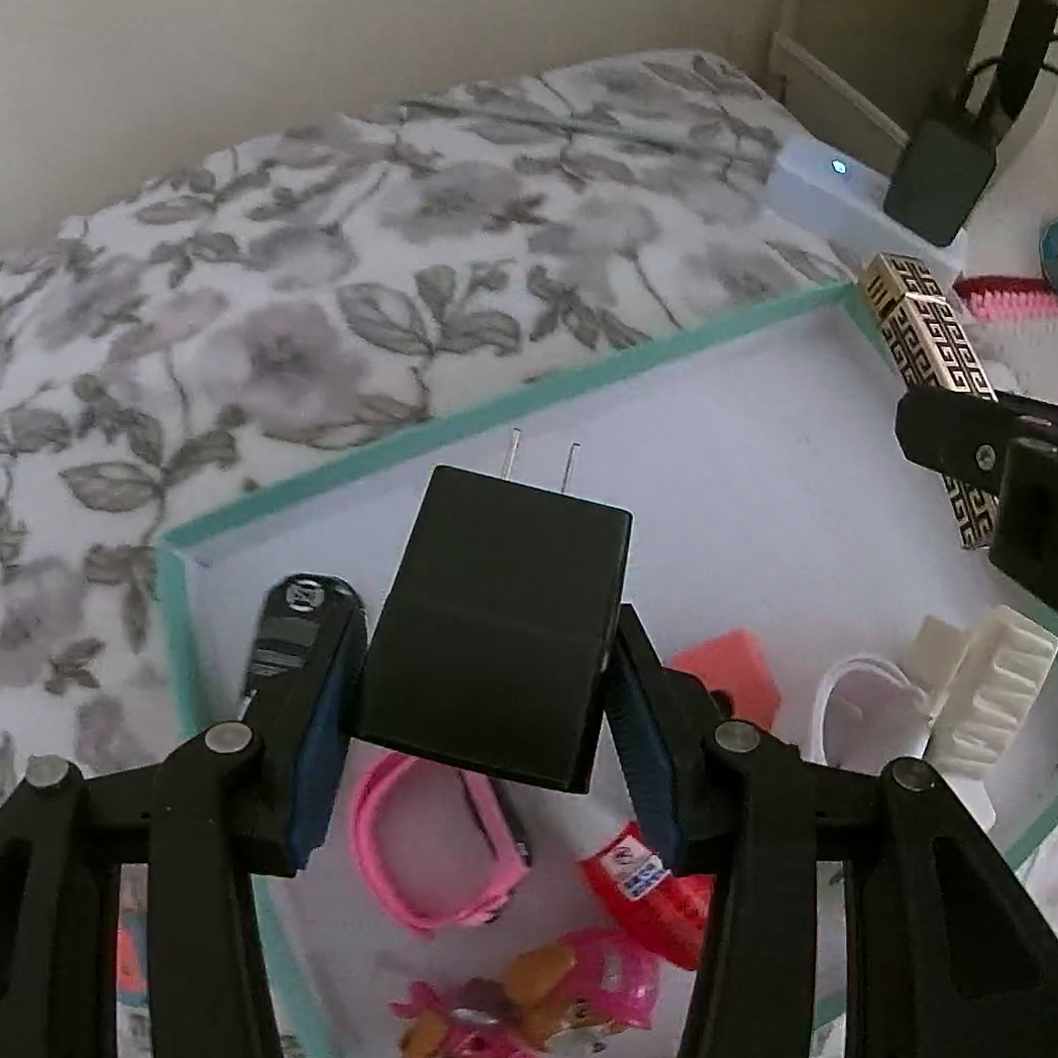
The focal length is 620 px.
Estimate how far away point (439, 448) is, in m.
0.212
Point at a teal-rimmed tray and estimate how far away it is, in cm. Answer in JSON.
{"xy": [316, 475], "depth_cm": 20.0}
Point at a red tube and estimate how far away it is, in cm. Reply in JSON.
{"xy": [638, 879], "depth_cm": 13.9}
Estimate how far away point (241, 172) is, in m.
0.334
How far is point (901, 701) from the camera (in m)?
0.151
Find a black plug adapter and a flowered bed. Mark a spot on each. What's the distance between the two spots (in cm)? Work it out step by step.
Black plug adapter: pixel (499, 636), depth ≈ 9.6 cm
Flowered bed: pixel (174, 333), depth ≈ 27.3 cm
Offset across the image ≈ 17.6 cm
Depth offset = 27.3 - 9.6 = 17.7 cm
Distance = √(offset across the image² + depth offset²) = √(17.6² + 17.7²) = 25.0 cm
